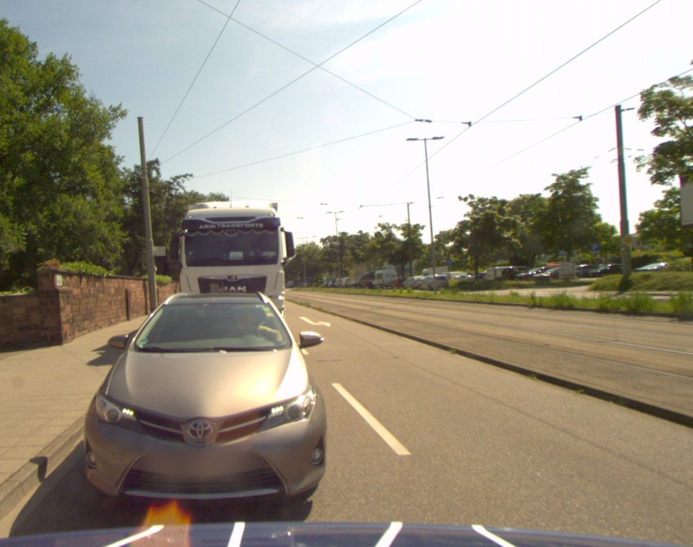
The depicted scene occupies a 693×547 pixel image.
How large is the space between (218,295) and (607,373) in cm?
718

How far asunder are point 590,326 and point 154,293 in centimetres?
1851

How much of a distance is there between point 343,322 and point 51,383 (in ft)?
41.8

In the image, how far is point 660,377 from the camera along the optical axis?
7.93m

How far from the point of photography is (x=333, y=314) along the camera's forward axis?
22568mm

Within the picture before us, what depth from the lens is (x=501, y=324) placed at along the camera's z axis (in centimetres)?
1545

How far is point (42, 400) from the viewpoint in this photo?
5.78m

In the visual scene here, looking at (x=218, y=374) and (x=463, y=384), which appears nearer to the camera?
(x=218, y=374)

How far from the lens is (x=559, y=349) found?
34.8ft

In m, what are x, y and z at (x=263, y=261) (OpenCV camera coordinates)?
(-2.00, -0.28, 10.53)

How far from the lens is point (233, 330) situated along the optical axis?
16.0 ft

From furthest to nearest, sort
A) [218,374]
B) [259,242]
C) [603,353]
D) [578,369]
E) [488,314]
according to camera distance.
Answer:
[488,314] → [259,242] → [603,353] → [578,369] → [218,374]

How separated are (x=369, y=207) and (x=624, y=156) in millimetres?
14877

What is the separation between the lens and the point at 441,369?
9101 millimetres

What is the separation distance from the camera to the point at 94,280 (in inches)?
567

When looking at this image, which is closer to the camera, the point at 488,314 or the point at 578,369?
the point at 578,369

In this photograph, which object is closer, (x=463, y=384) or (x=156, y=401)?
(x=156, y=401)

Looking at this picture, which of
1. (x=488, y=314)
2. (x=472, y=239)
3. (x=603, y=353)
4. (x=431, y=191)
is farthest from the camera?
(x=472, y=239)

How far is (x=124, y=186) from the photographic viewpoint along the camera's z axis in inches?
1565

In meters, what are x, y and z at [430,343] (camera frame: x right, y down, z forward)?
(1.85, 1.72, 12.02)

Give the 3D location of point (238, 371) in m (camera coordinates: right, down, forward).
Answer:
(-0.87, 0.77, 3.53)

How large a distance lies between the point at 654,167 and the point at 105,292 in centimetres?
2494

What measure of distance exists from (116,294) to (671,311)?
704 inches
